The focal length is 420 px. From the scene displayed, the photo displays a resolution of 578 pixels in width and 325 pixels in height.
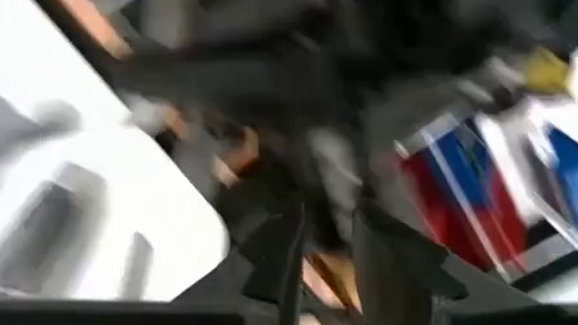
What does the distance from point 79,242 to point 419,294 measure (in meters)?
0.204

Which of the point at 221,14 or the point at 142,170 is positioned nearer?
the point at 221,14

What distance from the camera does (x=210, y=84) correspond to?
0.161m

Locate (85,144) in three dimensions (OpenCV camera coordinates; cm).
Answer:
(-12.9, -1.2, 26.2)

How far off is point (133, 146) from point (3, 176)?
9.8cm

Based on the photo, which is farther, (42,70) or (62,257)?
(42,70)

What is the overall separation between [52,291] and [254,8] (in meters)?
0.155

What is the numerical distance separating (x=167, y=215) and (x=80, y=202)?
78 mm

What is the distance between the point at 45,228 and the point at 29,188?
2.2cm

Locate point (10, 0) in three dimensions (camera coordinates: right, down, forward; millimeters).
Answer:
(-164, -95, 237)

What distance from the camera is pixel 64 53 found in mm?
260

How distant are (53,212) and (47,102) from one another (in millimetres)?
74

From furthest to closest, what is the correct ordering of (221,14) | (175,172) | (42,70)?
(175,172) > (42,70) > (221,14)

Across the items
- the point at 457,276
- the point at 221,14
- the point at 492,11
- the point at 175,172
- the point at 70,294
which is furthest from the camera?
the point at 175,172

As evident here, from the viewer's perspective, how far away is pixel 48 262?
0.646 feet

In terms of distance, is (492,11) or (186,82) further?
(186,82)

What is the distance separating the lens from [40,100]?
9.48 inches

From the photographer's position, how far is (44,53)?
25.3 centimetres

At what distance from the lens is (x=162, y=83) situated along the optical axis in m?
0.160

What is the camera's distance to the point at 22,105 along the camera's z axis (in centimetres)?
22.6

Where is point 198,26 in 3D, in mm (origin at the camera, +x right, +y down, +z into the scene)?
(-34, -51, 154)

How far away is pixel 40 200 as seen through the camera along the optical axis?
20.9 centimetres

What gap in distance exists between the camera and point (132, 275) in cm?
25.6
